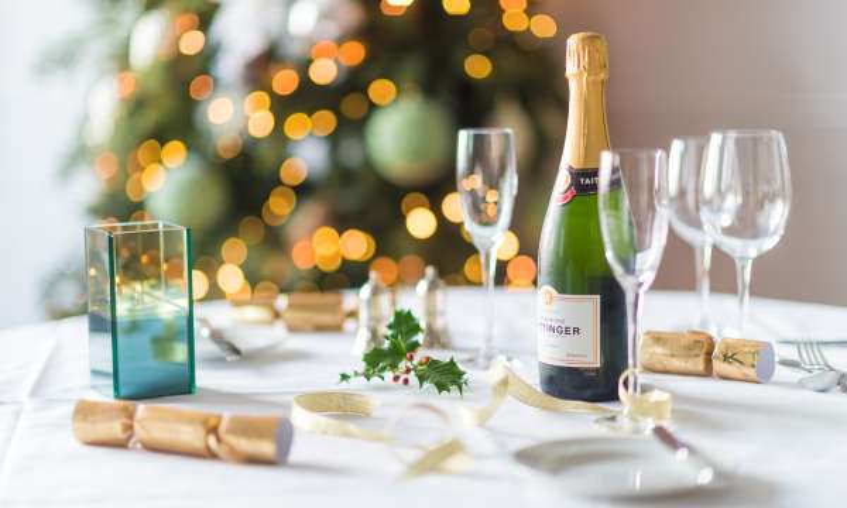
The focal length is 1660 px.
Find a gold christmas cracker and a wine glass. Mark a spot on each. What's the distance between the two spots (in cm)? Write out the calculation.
Gold christmas cracker: at (184, 431), depth ≈ 126.6 cm
Wine glass: at (631, 244), depth ≈ 127.3 cm
Offset in the image plane ≈ 37.1 cm
Depth offset = 127.3 - 126.6 = 0.7 cm
Straight-line distance = sqrt(offset in the image plane^2 + depth offset^2) = sqrt(37.1^2 + 0.7^2) = 37.1 cm
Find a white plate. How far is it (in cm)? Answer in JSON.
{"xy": [607, 467], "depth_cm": 122.1}
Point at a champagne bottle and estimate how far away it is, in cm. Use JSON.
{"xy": [579, 247], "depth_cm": 145.3}
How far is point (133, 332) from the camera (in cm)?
145.4
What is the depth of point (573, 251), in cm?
145.3
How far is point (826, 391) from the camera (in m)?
1.457
